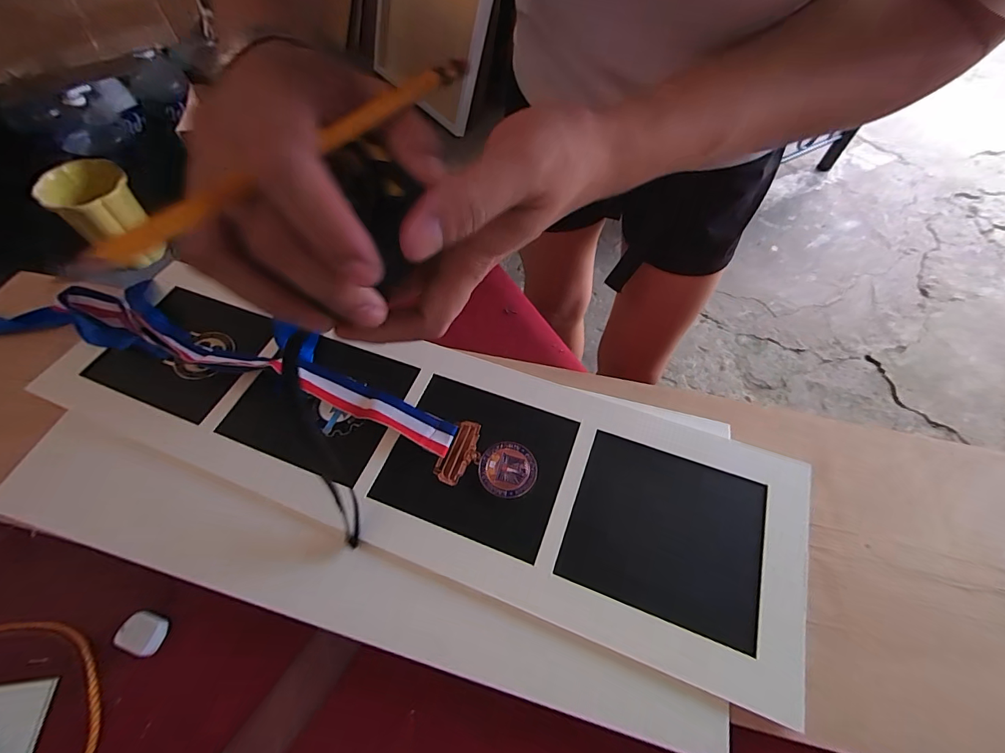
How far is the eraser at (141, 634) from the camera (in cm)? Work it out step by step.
Opposite edges: (152, 612), (131, 656)
True span across the view ≈ 2.9 cm
Span in pixels = √((152 - 131)² + (656 - 612)²) = 49 px
Focal length ≈ 430 px
Distance = focal length × true span / span in pixels = 430 × 2.9 / 49 = 25.4 cm
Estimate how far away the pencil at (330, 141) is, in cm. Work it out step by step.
Opposite edges: (91, 266), (467, 65)
True span across the view ≈ 15.4 cm
Span in pixels = √((467 - 91)² + (266 - 65)²) = 426 px
Distance = focal length × true span / span in pixels = 430 × 15.4 / 426 = 15.5 cm
